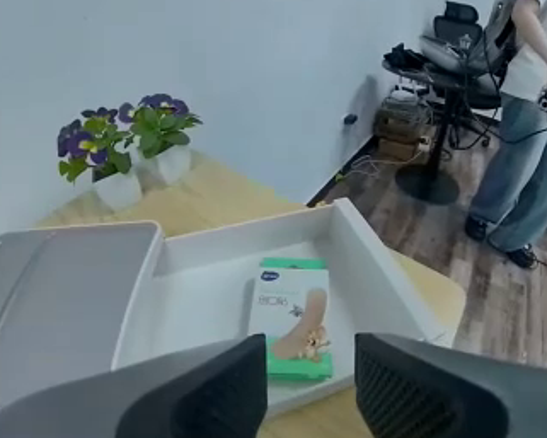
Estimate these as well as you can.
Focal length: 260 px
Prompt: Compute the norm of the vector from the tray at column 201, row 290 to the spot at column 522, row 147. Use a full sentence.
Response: The 3D distance between the tray at column 201, row 290 and the spot at column 522, row 147 comes to 117.7 cm.

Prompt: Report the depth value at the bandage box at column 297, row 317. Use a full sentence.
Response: Looking through the camera, the bandage box at column 297, row 317 is about 20.8 cm away.

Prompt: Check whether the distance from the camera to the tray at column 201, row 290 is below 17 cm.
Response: No

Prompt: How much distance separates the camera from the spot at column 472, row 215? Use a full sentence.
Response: From the viewpoint of this photo, the spot at column 472, row 215 is 107.6 cm away.

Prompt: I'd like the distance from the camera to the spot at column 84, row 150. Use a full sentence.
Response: Relative to the camera, the spot at column 84, row 150 sits at a depth of 30.5 cm.

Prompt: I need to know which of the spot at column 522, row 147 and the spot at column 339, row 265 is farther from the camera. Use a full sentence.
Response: In this photo, of the spot at column 522, row 147 and the spot at column 339, row 265, the more distant one is the spot at column 522, row 147.

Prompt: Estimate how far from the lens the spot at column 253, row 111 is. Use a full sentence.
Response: The depth of the spot at column 253, row 111 is 75.7 cm.

